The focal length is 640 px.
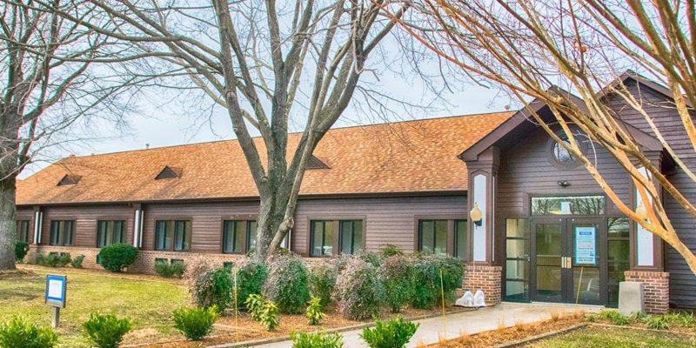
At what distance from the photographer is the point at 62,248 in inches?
1244

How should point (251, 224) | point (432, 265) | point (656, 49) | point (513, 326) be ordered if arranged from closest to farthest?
1. point (656, 49)
2. point (513, 326)
3. point (432, 265)
4. point (251, 224)

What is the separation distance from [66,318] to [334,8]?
8996mm

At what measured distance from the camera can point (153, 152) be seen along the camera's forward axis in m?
34.5

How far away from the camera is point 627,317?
13461mm

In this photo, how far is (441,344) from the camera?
977 cm

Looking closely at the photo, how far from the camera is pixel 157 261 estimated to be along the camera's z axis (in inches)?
1071

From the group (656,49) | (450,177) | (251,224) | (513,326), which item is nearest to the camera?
(656,49)

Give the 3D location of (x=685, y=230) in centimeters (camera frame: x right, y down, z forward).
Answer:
(838, 139, 1596)

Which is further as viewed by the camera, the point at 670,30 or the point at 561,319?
the point at 561,319

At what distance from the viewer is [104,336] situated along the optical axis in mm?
8602

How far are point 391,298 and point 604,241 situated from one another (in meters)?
6.09

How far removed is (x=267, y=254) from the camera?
50.7 ft

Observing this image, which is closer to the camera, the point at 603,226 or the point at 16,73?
the point at 603,226

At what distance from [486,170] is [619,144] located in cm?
1382

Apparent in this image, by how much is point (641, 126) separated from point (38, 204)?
28.5 meters

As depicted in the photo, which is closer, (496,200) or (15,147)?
(496,200)

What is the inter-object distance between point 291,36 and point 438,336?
747cm

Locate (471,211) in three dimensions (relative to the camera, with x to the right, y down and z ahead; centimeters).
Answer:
(335, 102, 1738)

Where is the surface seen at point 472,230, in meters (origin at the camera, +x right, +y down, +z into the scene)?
(3.42, 1.56, 17.59)

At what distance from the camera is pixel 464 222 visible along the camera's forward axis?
2002cm

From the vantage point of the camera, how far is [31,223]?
110ft

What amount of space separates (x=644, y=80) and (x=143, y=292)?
46.3 feet
